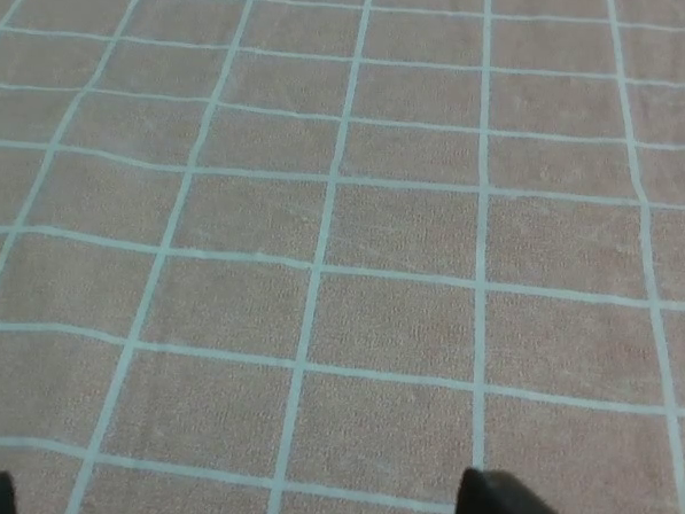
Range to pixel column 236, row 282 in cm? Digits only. 30.4
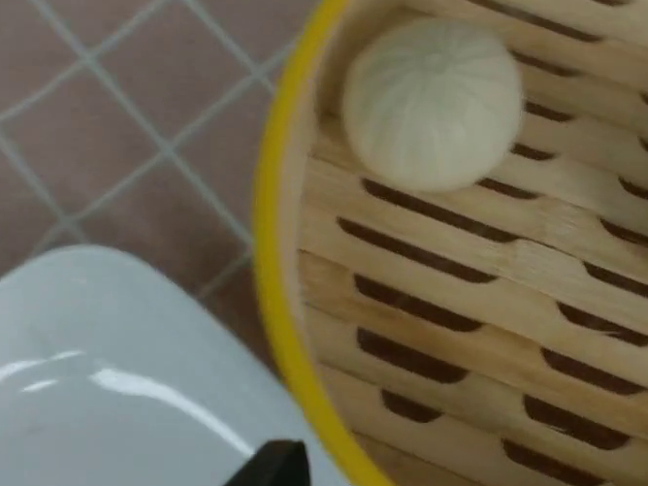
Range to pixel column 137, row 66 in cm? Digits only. 34.0
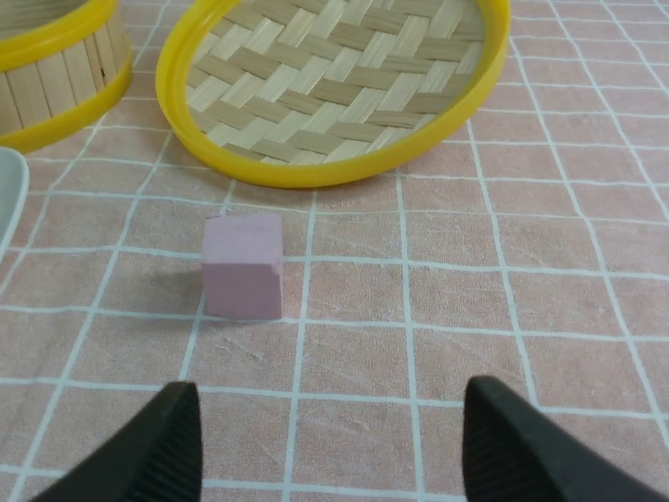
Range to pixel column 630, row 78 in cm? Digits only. 47.0
